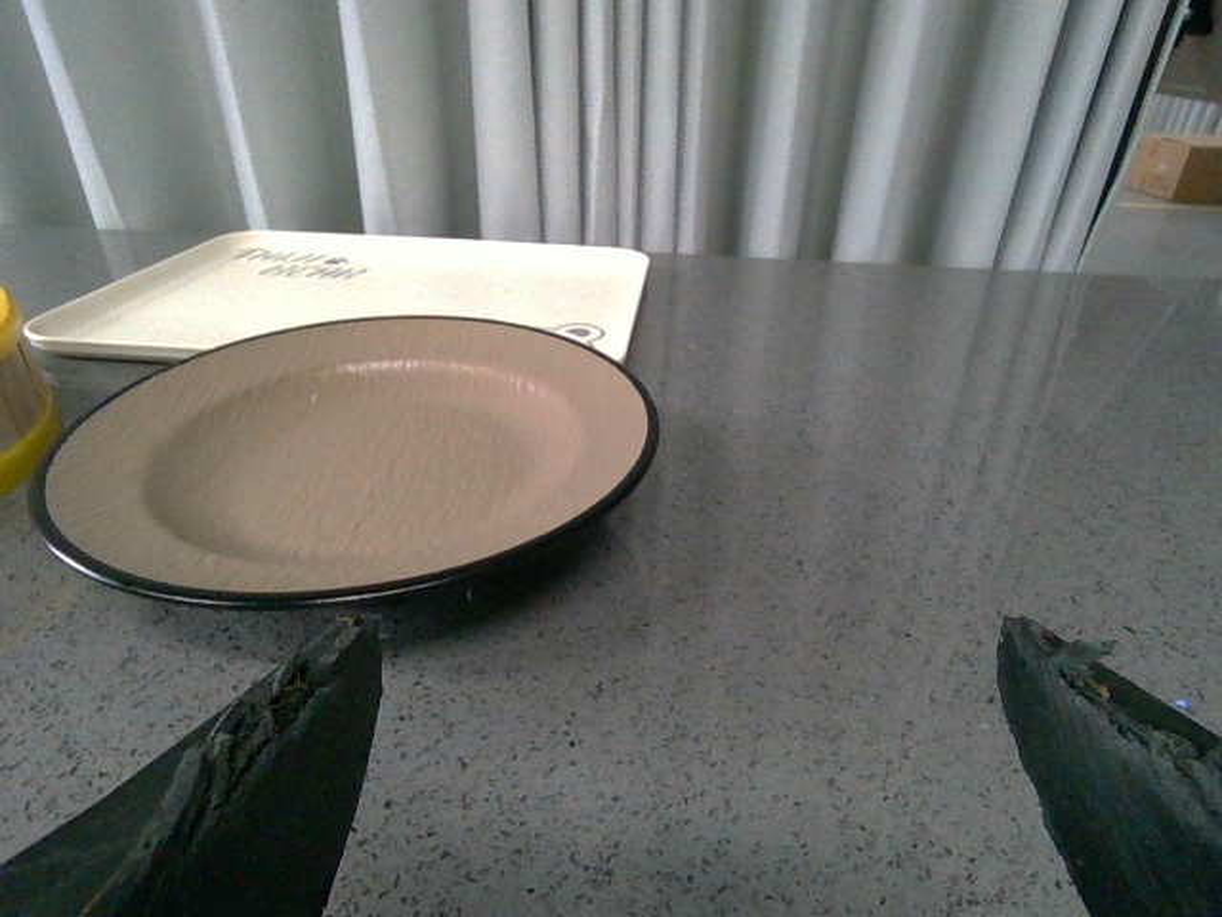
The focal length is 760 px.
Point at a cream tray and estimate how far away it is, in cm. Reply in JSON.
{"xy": [497, 287], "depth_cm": 59.7}
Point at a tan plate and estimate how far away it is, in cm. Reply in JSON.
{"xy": [316, 449], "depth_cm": 33.1}
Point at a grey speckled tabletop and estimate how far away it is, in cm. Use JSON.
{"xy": [860, 497], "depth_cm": 34.6}
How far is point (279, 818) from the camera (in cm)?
7.6
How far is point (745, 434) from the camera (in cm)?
39.8
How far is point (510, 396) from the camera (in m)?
0.355
